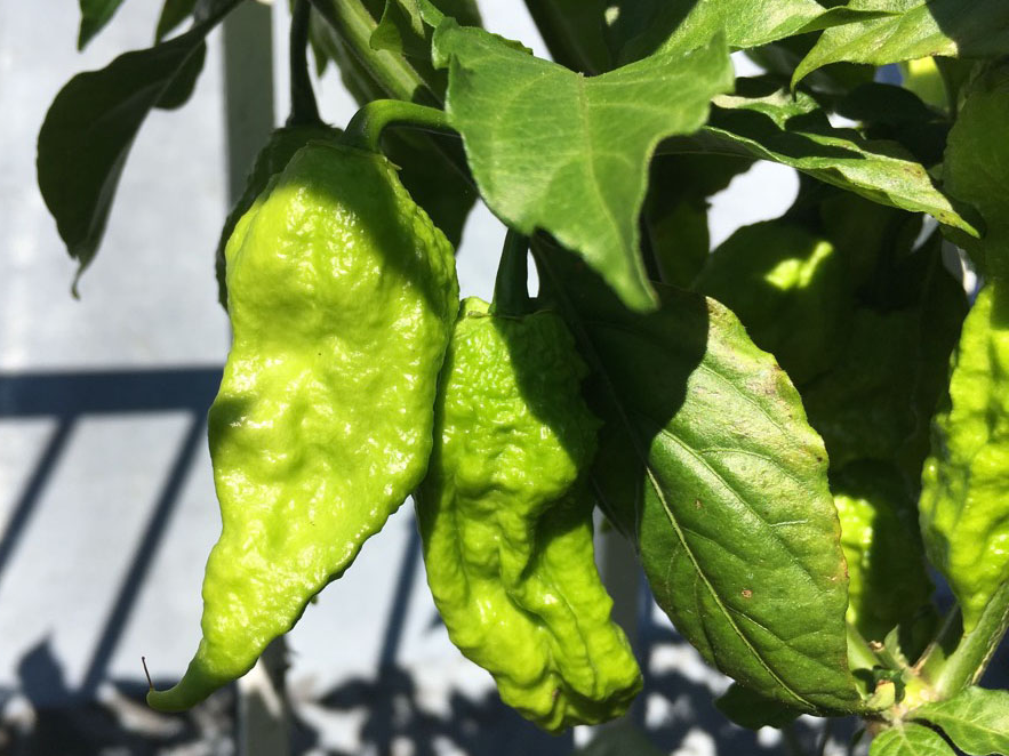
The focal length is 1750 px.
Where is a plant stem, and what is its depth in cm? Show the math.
Pixel: (390, 118)
Edge pixels: (343, 131), (447, 114)
Size in the image = √((447 − 343)² + (131 − 114)²) = 105 px
Actual size ≈ 1.4 cm
Distance from the camera = focal length × actual size ÷ size in the image = 1750 × 1.4 ÷ 105 = 23.3 cm
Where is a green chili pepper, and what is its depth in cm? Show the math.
Pixel: (317, 395)
Edge pixels: (199, 699), (377, 157)
Size in the image = √((377 − 199)² + (699 − 157)²) = 570 px
Actual size ≈ 7.3 cm
Distance from the camera = focal length × actual size ÷ size in the image = 1750 × 7.3 ÷ 570 = 22.4 cm
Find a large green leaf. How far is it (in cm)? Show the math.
Pixel: (721, 485)
Edge pixels: (538, 243), (826, 710)
Size in the image = √((826 − 538)² + (710 − 243)²) = 549 px
Actual size ≈ 7.4 cm
Distance from the camera = focal length × actual size ÷ size in the image = 1750 × 7.4 ÷ 549 = 23.6 cm
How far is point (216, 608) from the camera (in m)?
0.223
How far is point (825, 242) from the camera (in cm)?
27.1
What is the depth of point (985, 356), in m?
0.235
